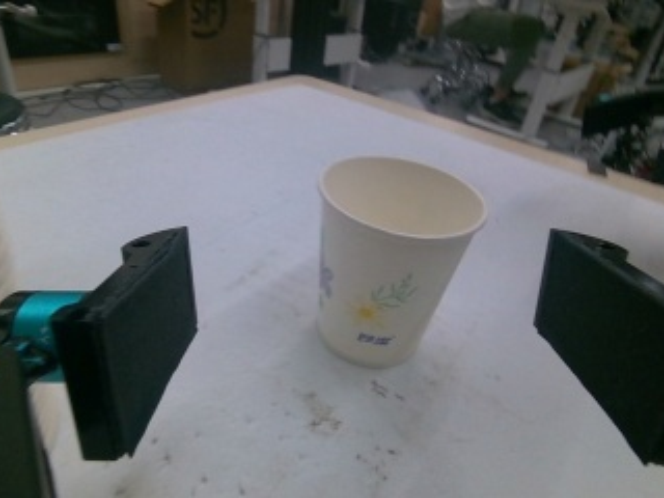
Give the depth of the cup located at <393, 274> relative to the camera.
177 mm
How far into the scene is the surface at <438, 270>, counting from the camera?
181 mm
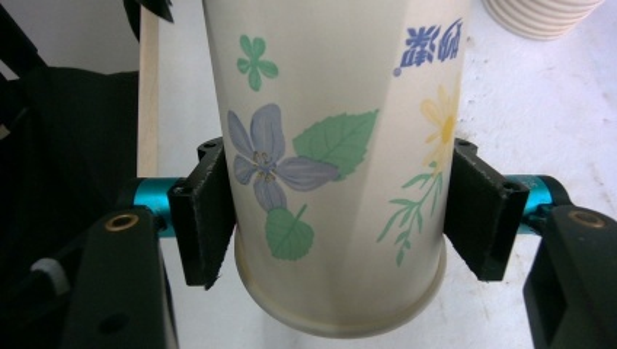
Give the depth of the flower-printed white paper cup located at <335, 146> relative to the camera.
66 mm
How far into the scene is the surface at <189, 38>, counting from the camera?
208 mm
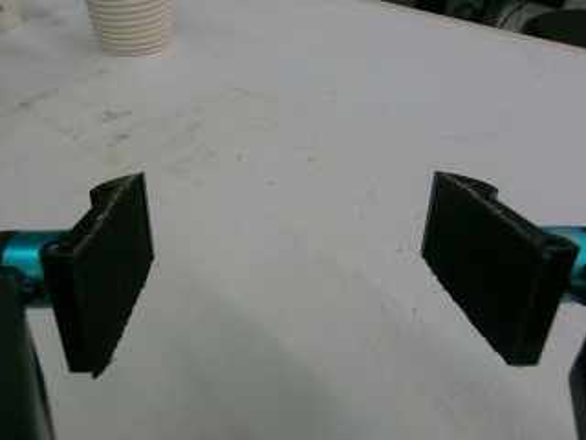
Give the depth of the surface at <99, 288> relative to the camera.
77 mm
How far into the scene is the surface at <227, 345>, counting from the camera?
160 mm
